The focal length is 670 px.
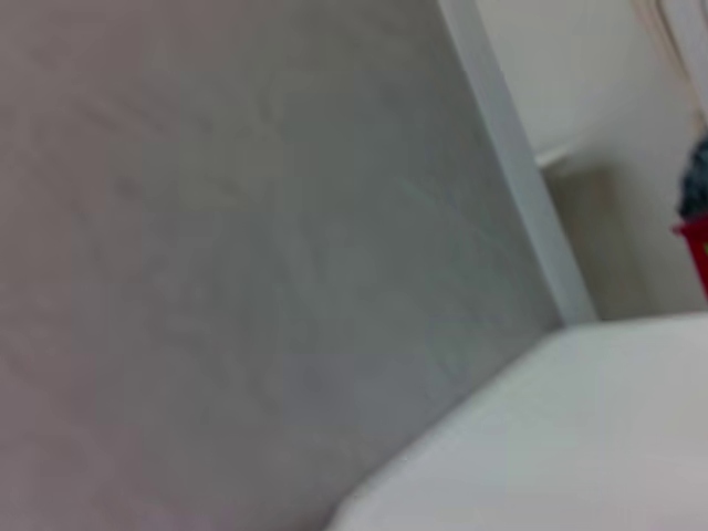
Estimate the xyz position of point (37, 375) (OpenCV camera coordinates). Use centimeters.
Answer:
(-22.2, 7.7, 48.8)

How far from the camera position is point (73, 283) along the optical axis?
0.510 m

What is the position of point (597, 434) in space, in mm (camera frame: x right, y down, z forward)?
(228, 151, 618)

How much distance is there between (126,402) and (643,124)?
225.2 cm

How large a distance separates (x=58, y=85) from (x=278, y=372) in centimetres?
29.8

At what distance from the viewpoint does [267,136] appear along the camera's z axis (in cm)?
64.6

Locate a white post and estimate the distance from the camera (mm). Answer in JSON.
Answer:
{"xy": [509, 166], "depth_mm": 904}

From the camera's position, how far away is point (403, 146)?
77.3 centimetres

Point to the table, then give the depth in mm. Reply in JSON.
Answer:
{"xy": [575, 444], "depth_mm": 617}

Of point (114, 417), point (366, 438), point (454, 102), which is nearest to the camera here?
point (114, 417)

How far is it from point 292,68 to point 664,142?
79.02 inches

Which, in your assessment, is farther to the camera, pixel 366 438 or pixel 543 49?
pixel 543 49

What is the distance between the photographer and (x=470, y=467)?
653 millimetres

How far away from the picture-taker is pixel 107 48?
552 mm

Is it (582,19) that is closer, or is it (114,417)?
(114,417)

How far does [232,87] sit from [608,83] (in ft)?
6.805

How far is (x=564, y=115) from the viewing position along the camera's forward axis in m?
2.491

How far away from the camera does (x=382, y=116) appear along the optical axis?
0.756 m

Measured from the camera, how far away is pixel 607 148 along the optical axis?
2.432 meters
